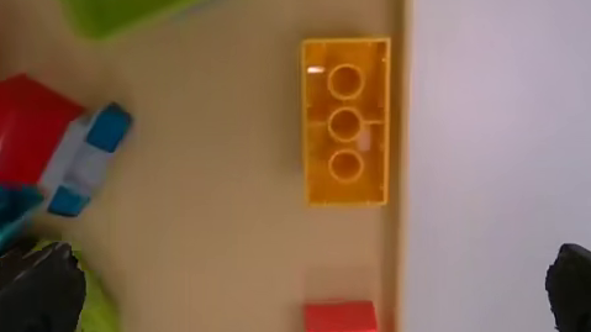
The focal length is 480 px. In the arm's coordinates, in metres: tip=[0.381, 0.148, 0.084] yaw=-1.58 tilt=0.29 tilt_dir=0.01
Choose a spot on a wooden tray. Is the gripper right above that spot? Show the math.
Wooden tray: at (212, 191)
Where the gripper would land: (312, 151)
Gap right in the picture ≈ -0.043 m
Gap up in the picture ≈ -0.024 m
Picture right, in the arm's axes = (cos(yaw), sin(yaw)) = (cos(-1.58), sin(-1.58)) = (-0.009, -1.000)
Picture up, in the arm's axes = (-sin(yaw), cos(yaw)) = (1.000, -0.009)
Move = gap right × picture right + gap up × picture up = -0.043 × (-0.009, -1.000) + (-0.024) × (1.000, -0.009) = (-0.024, 0.043) m
Goal = tip + move = (0.381, 0.148) + (-0.024, 0.043) = (0.357, 0.191) m
Distance to move = √((-0.024)² + 0.043²) = 0.049 m
Lined up (within 0.02 m)? 0.049 ≥ 0.02, so no
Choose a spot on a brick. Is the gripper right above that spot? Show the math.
Brick: at (347, 122)
Where the gripper would land: (312, 151)
Gap right in the picture ≈ 0.013 m
Gap up in the picture ≈ 0.011 m
Picture right, in the arm's axes = (cos(yaw), sin(yaw)) = (cos(-1.58), sin(-1.58)) = (-0.009, -1.000)
Picture up, in the arm's axes = (-sin(yaw), cos(yaw)) = (1.000, -0.009)
Move = gap right × picture right + gap up × picture up = 0.013 × (-0.009, -1.000) + 0.011 × (1.000, -0.009) = (0.011, -0.013) m
Goal = tip + move = (0.381, 0.148) + (0.011, -0.013) = (0.392, 0.135) m
Distance to move = √(0.011² + (-0.013)²) = 0.017 m
Lined up (within 0.02 m)? 0.017 < 0.02, so yes
